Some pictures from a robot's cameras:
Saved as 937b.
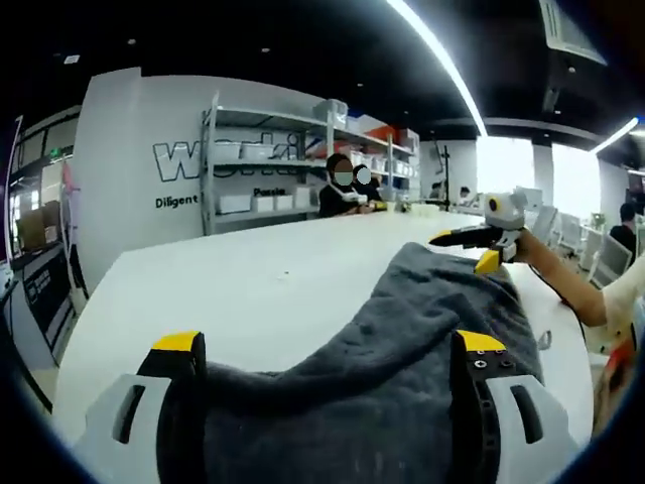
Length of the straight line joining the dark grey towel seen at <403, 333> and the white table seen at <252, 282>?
0.30m
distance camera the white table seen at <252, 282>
0.40m
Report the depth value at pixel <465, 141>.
4.63m
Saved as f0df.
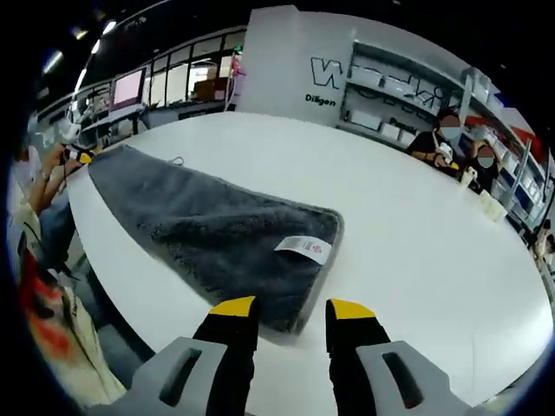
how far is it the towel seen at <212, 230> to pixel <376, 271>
0.19m
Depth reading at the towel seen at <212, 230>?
0.18m
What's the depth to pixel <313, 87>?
2.21m
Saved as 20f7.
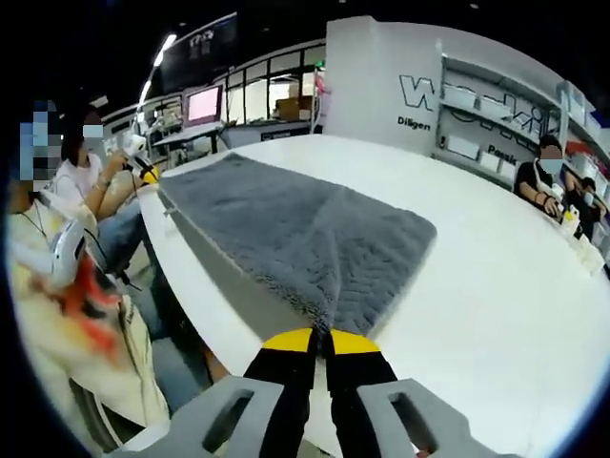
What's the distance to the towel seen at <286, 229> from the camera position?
0.28m
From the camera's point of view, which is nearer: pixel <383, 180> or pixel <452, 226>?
pixel <452, 226>
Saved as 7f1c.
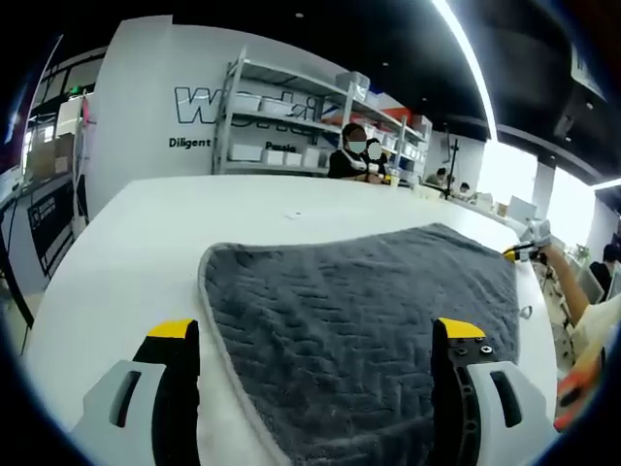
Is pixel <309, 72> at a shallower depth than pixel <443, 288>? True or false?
false
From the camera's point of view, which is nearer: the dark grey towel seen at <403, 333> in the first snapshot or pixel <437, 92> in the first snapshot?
the dark grey towel seen at <403, 333> in the first snapshot
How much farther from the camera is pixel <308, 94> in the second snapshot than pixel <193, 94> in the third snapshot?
1.51m
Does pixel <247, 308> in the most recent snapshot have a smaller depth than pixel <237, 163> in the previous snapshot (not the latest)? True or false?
true
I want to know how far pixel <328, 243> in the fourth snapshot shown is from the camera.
0.33m
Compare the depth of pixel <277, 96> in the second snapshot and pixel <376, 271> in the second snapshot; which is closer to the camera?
pixel <376, 271> in the second snapshot
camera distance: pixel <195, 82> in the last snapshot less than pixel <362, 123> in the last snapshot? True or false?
true
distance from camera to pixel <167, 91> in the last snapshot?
1.45m
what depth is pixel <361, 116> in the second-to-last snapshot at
2.45m
